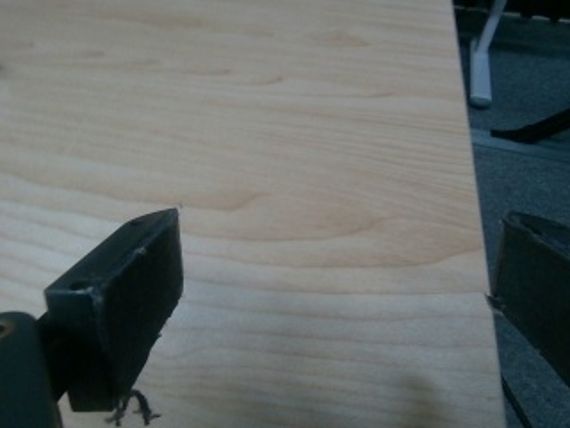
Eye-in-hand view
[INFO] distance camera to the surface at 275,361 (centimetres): 12.0
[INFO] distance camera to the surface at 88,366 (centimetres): 6.6
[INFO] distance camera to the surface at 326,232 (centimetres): 15.3
